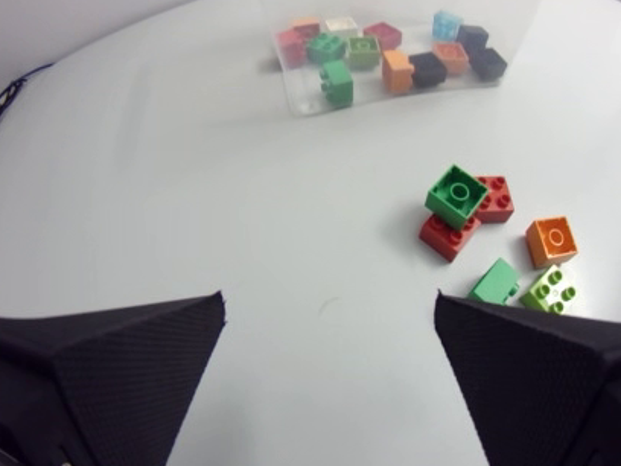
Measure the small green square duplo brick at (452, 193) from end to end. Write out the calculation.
Real size ~ 3.2 cm
Opposite edges: (438, 182), (474, 211)
Apparent size = sqrt((474 - 438)**2 + (211 - 182)**2) = 46 px
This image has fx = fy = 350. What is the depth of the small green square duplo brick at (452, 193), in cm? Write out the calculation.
Depth = focal length * real size / apparent size = 350 * 3.2 / 46 = 24.3 cm
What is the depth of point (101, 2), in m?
0.445
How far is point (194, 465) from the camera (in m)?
0.176
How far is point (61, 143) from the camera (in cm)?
34.9
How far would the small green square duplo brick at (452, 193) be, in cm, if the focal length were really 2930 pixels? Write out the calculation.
Depth = focal length * real size / apparent size = 2930 * 3.2 / 46 = 203.8 cm
